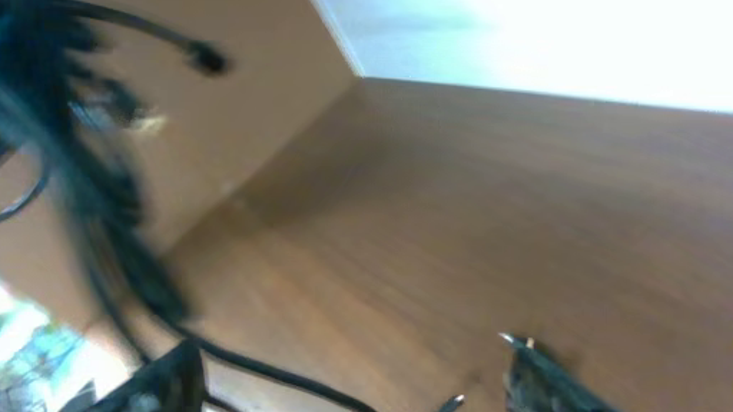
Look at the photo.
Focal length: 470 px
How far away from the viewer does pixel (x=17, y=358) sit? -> 92.3 in
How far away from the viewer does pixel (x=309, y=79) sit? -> 41.4 in
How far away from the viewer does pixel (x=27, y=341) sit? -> 93.7 in
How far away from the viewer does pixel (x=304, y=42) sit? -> 40.2 in
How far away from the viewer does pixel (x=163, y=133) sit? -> 35.4 in
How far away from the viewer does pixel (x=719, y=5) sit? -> 18.1 in
